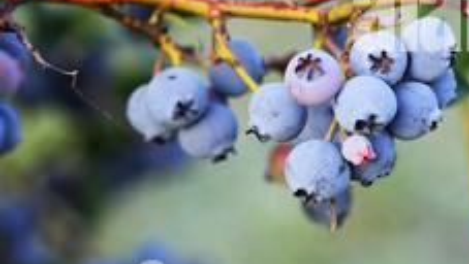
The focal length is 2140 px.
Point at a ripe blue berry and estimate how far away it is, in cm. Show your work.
Pixel: (317, 172)
Opposite edges: (290, 153), (346, 190)
Size in the image = sqrt((346 - 290)**2 + (190 - 153)**2) = 67 px
Actual size ~ 1.5 cm
Depth = focal length * actual size / size in the image = 2140 * 1.5 / 67 = 47.9 cm
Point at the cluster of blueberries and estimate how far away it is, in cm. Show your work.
Pixel: (313, 108)
Opposite edges: (139, 128), (453, 91)
Size in the image = sqrt((453 - 139)**2 + (128 - 91)**2) = 316 px
Actual size ~ 7.0 cm
Depth = focal length * actual size / size in the image = 2140 * 7.0 / 316 = 47.4 cm
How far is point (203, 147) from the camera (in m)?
0.515
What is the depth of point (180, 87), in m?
0.505
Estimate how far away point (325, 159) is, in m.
0.469
